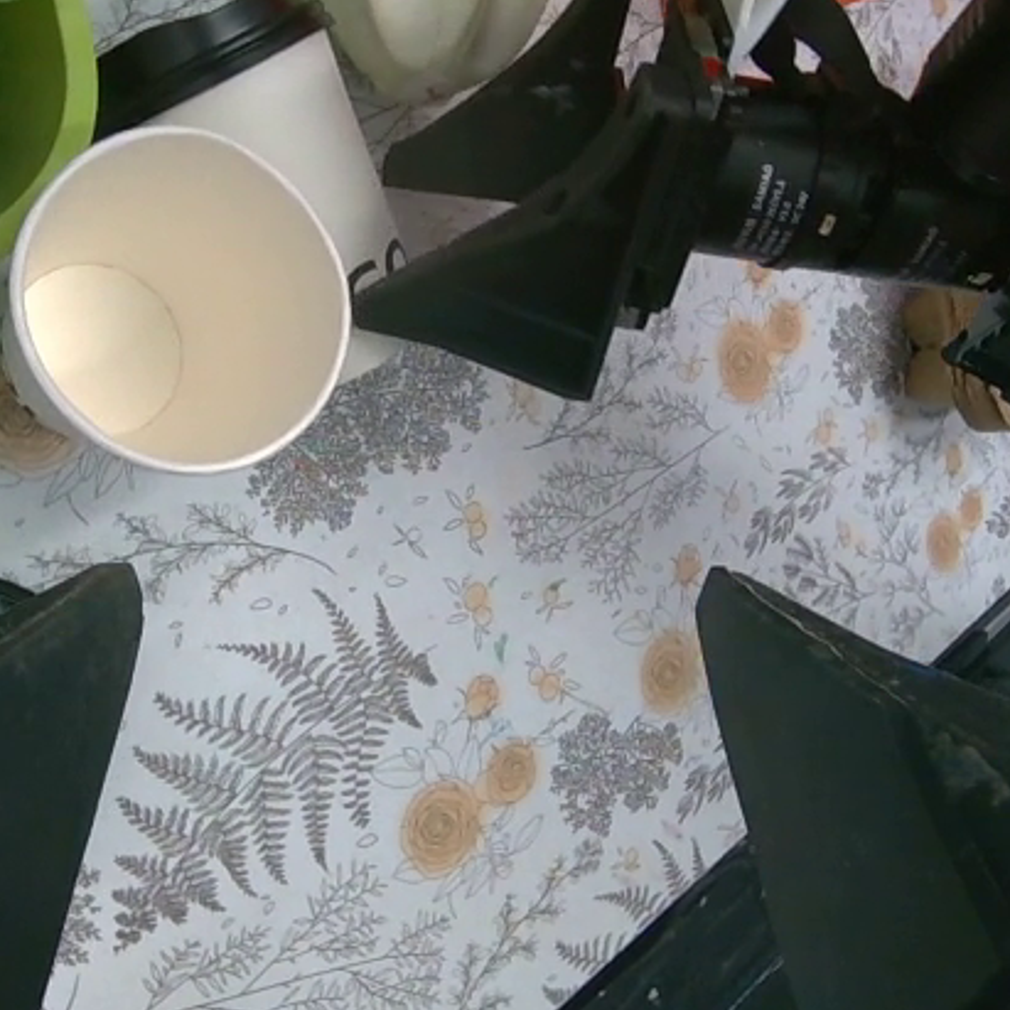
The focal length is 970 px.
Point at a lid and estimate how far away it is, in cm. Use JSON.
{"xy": [165, 65], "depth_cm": 27.3}
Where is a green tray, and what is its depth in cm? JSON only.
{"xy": [13, 70], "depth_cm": 28.0}
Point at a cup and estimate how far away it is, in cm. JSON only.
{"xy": [178, 318], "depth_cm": 33.9}
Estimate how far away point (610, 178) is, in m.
0.251
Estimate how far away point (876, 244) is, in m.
0.299
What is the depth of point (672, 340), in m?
0.491
